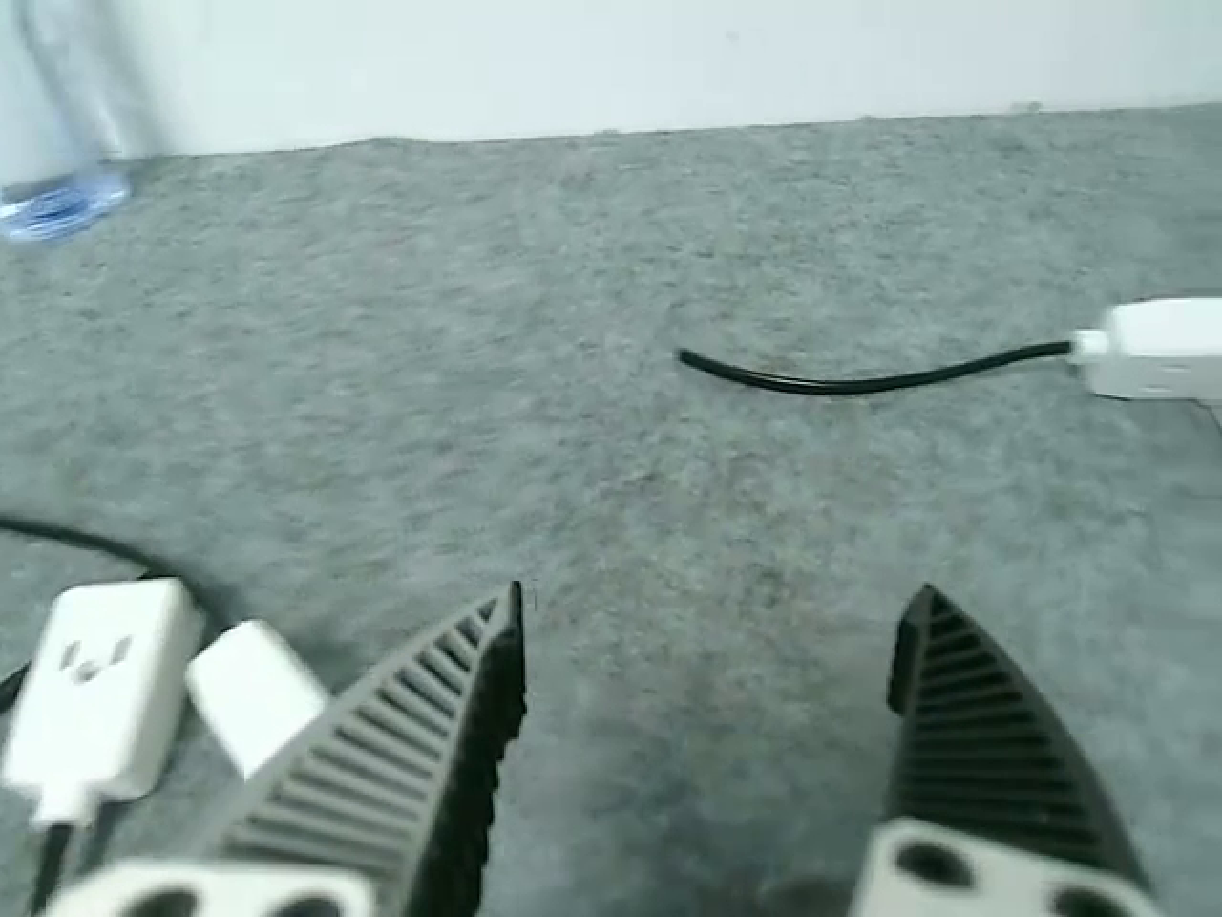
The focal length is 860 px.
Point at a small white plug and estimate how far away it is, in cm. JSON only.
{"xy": [100, 705], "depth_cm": 19.8}
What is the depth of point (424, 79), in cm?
39.9
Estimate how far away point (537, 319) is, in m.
0.320
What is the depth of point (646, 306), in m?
0.324
